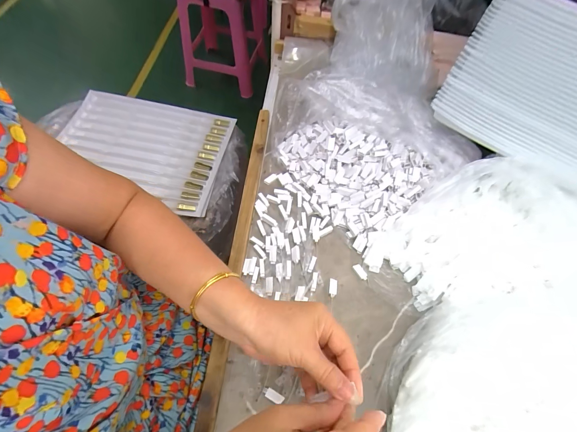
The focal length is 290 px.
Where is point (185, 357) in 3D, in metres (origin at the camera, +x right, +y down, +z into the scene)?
(-0.137, 0.189, 0.382)

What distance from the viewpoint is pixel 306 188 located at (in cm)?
47.4

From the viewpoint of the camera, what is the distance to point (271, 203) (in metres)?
0.456

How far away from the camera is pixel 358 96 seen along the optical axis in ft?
1.483

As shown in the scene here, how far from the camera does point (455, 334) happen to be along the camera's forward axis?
327 millimetres

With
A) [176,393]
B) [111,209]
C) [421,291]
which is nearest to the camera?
[111,209]

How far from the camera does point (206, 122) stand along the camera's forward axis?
2.567ft

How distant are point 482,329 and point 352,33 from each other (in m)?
0.540

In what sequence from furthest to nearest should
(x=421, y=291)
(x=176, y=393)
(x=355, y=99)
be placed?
(x=355, y=99) > (x=421, y=291) > (x=176, y=393)

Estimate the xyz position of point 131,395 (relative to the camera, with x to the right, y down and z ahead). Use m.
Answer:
(-0.166, 0.190, 0.303)

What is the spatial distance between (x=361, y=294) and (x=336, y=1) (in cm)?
54.5

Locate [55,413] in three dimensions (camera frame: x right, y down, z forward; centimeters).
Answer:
(-16.5, 14.0, 20.3)

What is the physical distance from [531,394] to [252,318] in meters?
0.317

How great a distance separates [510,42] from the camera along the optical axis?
0.362 metres

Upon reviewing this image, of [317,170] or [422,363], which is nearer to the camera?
[422,363]

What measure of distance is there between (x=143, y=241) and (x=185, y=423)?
0.246 meters

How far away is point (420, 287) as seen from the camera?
1.300 feet

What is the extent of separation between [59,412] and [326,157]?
42.1 centimetres

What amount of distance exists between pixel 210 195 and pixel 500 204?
0.567 metres

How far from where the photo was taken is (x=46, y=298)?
19.7 cm

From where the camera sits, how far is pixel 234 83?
154.2cm

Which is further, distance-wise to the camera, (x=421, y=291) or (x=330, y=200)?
(x=330, y=200)
